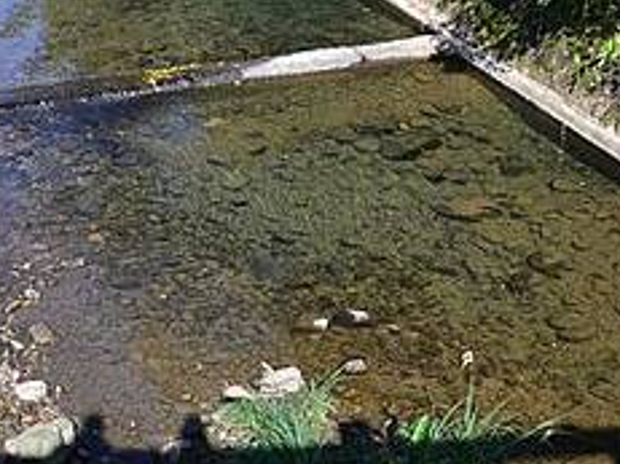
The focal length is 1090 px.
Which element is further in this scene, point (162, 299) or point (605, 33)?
point (605, 33)

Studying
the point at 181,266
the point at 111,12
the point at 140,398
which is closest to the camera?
the point at 140,398

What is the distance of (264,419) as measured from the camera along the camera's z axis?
26.6ft

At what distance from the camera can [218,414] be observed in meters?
8.50

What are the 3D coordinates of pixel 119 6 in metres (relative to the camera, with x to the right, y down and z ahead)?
(-2.84, -3.35, 16.09)

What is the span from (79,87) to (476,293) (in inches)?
234

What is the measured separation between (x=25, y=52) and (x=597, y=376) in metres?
9.17

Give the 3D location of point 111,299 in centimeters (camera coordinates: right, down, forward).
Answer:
(-181, 61, 986)

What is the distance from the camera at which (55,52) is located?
48.4ft

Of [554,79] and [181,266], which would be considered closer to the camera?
[181,266]

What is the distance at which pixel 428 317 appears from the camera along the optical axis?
386 inches

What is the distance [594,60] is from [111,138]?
18.5 ft

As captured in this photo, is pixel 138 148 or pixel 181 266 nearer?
pixel 181 266

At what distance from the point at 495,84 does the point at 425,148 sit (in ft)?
6.08

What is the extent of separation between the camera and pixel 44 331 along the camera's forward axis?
9336 millimetres

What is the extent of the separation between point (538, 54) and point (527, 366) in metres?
5.64

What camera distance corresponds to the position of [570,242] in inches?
426

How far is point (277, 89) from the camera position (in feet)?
44.9

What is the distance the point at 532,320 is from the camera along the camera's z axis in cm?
976

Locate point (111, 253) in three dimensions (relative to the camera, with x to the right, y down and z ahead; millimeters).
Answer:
(-1934, 208, 10506)

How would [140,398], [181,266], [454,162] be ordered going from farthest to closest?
[454,162], [181,266], [140,398]

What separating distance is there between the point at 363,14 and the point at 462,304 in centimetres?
714

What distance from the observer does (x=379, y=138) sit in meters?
12.7
